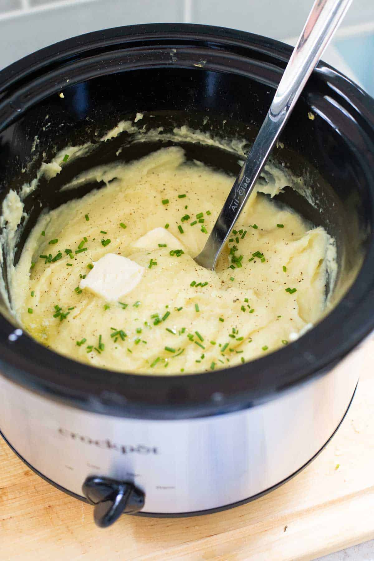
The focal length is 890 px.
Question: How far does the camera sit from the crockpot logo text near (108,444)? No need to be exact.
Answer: 49 centimeters

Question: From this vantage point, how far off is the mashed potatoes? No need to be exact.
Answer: 64 centimeters

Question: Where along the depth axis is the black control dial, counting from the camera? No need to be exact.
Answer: 51 centimeters

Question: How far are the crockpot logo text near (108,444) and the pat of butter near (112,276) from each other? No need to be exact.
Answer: 17 centimeters

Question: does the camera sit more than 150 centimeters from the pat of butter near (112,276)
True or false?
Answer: false

